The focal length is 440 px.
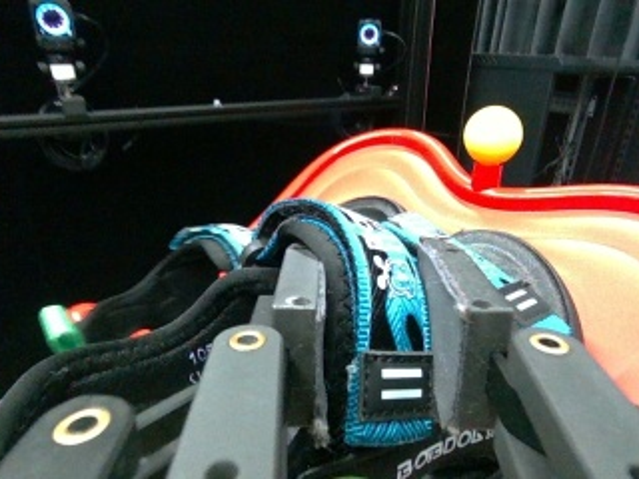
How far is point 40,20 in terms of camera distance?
891 millimetres

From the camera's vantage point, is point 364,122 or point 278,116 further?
point 364,122

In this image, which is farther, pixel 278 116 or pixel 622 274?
pixel 278 116

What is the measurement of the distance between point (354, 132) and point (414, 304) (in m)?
1.474

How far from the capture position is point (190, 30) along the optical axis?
1105mm

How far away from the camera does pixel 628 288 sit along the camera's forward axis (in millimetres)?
193

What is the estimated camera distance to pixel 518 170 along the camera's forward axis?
1456mm

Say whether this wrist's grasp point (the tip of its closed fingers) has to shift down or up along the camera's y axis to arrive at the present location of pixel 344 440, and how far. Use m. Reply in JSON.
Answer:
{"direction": "down", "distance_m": 0.033}

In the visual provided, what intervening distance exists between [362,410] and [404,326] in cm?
1.8

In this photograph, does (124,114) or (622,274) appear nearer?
(622,274)

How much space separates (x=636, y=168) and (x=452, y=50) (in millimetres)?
822

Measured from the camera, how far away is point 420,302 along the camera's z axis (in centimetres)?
8.9

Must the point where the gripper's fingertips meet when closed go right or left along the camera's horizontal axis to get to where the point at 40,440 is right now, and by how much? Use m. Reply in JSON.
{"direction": "left", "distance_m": 0.045}

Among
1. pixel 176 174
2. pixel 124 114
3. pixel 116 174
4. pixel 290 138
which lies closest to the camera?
pixel 124 114

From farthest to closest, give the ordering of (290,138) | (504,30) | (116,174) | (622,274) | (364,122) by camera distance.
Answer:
1. (504,30)
2. (364,122)
3. (290,138)
4. (116,174)
5. (622,274)

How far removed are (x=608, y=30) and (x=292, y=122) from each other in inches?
56.05

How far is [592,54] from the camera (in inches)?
71.40

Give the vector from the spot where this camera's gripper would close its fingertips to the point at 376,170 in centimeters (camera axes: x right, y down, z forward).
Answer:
(3.3, -6.0, 22.5)

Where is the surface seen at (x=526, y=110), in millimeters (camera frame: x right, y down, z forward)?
(670, -418, 1386)

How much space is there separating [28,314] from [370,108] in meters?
1.168

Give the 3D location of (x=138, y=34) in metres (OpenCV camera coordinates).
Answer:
(-0.432, -0.490, 1.041)

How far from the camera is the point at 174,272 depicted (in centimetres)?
22.5

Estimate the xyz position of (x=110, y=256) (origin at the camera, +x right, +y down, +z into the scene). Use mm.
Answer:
(-563, 46, 1182)

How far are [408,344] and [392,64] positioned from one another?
1.563 meters

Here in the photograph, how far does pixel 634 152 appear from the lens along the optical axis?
1.579 meters

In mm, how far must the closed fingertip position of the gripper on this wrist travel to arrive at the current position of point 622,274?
156

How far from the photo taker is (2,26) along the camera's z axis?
35.77 inches
